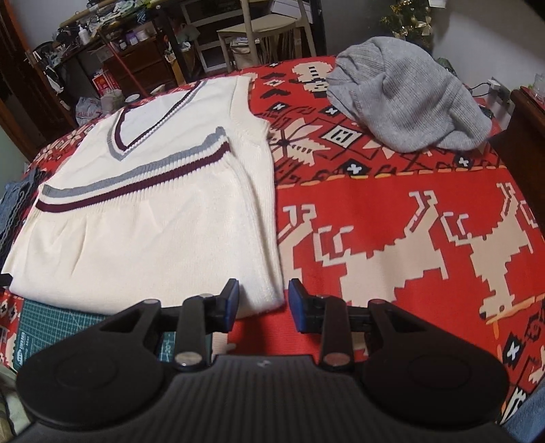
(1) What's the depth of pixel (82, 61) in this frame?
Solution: Maybe 157.2 centimeters.
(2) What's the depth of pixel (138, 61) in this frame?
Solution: Maybe 140.2 centimeters.
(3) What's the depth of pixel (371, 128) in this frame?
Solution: Maybe 22.6 centimeters.
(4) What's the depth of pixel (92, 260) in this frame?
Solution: Maybe 21.4 centimeters.
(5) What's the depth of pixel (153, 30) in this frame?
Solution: Maybe 128.1 centimeters.
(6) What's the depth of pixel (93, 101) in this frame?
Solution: Maybe 169.0 centimeters.
